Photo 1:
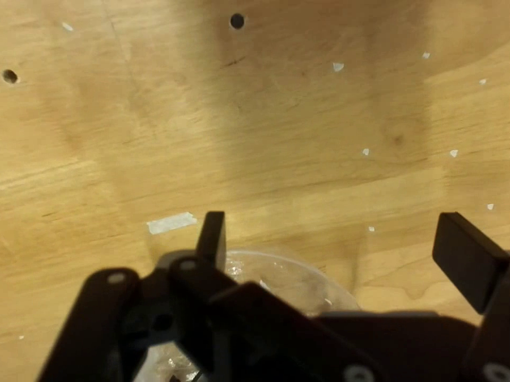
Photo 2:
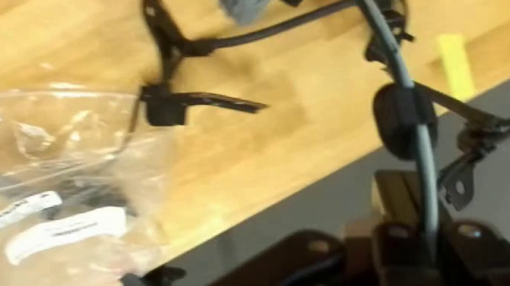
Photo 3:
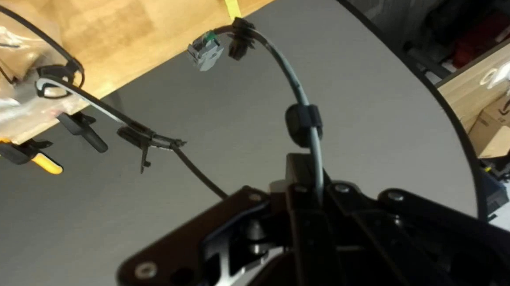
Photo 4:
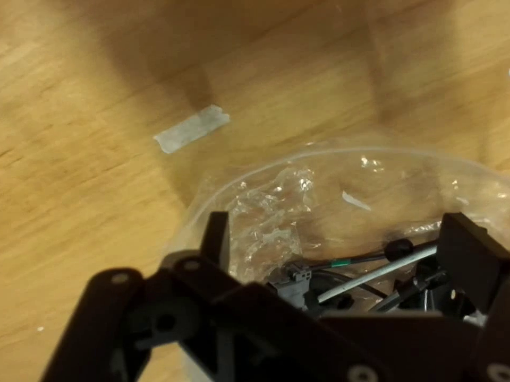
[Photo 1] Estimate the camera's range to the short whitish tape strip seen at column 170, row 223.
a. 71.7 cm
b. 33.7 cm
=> b
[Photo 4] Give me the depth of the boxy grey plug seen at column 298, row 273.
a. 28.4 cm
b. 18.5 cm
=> a
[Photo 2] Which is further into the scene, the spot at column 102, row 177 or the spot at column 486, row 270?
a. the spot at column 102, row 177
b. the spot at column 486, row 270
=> a
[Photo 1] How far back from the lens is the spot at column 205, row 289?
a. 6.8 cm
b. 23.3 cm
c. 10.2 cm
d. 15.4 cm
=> c
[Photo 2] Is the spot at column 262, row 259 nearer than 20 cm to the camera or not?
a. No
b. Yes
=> b
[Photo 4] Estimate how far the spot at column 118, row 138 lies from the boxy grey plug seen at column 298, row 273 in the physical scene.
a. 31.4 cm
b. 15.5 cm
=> b
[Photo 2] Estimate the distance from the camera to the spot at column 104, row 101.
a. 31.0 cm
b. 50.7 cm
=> b
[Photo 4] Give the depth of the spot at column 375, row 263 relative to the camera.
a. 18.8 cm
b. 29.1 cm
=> b
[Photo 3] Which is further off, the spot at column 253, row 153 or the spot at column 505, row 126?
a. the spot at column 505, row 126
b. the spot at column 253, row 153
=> a
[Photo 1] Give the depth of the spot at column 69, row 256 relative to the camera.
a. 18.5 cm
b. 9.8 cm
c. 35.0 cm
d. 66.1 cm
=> c
